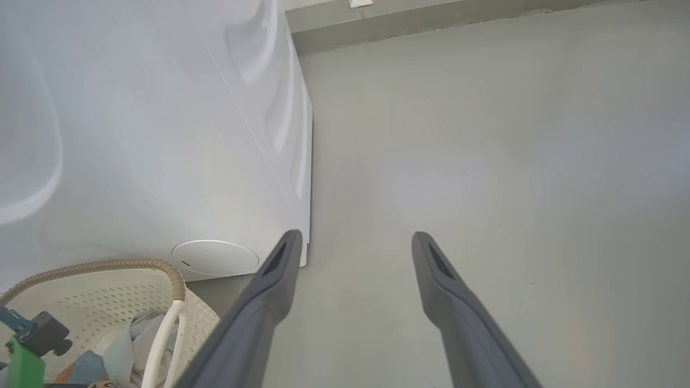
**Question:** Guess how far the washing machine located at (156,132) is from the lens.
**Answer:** 204mm

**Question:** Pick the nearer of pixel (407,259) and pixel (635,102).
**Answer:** pixel (407,259)

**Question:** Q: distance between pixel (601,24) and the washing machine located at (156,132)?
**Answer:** 1037mm

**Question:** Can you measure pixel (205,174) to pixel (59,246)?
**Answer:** 243mm

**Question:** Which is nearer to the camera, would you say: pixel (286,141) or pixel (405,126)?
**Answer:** pixel (286,141)

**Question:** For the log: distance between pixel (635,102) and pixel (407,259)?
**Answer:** 553mm

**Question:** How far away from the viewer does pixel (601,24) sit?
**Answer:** 687mm

